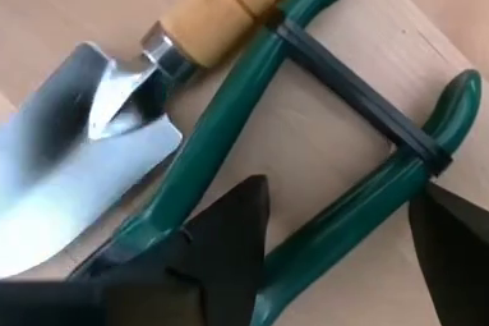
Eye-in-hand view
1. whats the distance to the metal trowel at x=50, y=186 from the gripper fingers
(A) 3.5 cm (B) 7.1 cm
B
